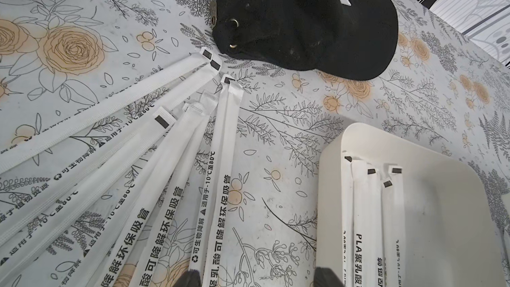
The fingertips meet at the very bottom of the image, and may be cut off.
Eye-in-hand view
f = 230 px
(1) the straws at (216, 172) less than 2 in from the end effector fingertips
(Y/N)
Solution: N
